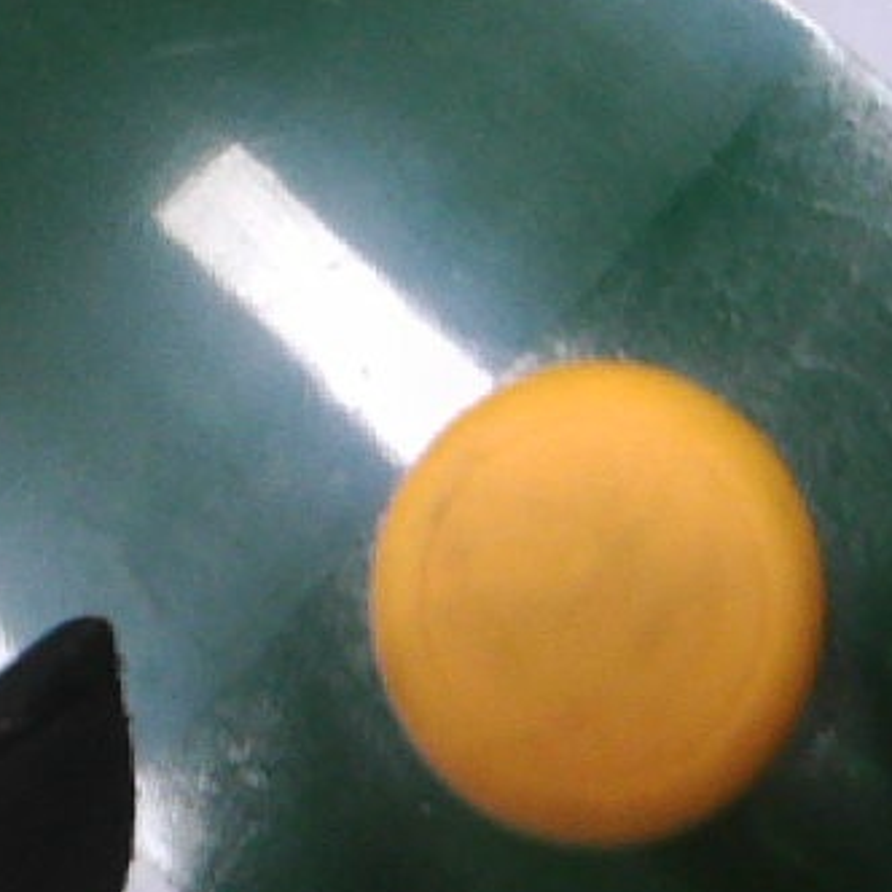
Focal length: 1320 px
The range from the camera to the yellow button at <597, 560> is 122 mm.
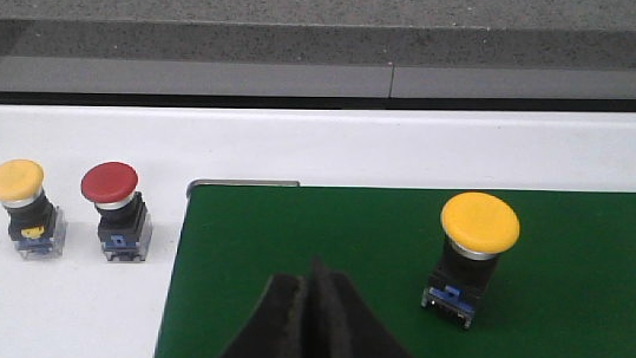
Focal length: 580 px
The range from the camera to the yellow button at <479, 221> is 291 mm.
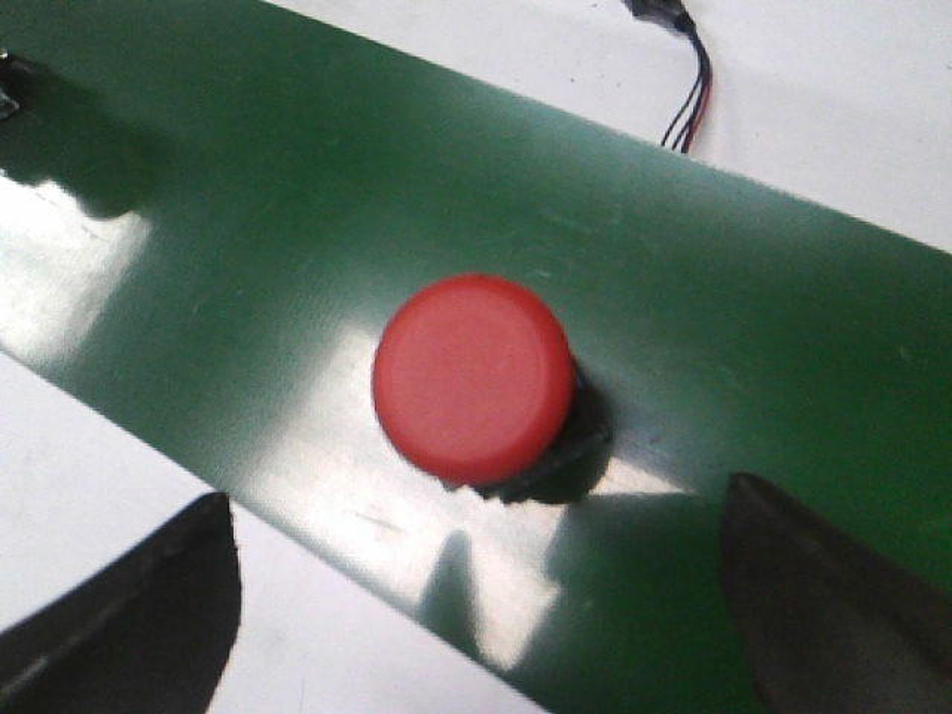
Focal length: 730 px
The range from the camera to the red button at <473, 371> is 124 mm.
